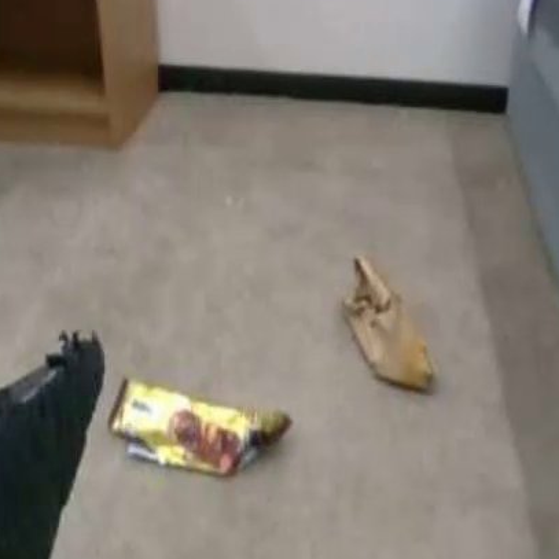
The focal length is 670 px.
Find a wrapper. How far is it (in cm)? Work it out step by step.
Pixel: (198, 430)
Endpoints: (112, 414), (265, 448)
Span in the image = sqrt((265 - 112)^2 + (448 - 414)^2) = 157 px
Physical span: about 17.8 cm
Depth = focal length * physical span / span in the image = 670 * 17.8 / 157 = 76.0 cm
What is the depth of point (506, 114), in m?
1.572
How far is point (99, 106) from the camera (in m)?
1.321
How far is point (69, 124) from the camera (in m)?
1.322
